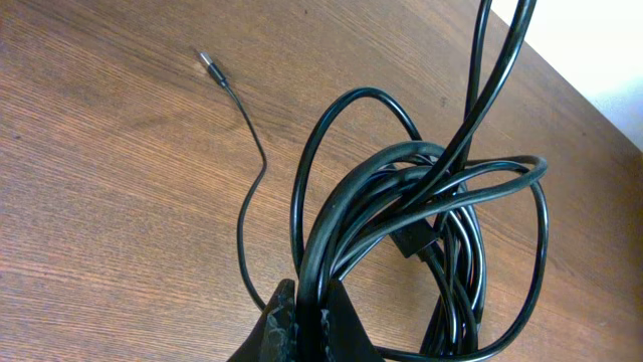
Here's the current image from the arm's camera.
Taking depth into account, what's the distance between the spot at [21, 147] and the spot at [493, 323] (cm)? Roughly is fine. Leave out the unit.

54

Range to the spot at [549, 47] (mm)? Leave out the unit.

646

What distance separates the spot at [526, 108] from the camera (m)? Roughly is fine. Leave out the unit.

0.60

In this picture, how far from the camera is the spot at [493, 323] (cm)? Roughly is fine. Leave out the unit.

44

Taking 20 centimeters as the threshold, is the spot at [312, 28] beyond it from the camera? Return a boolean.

True

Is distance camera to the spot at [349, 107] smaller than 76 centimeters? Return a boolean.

True

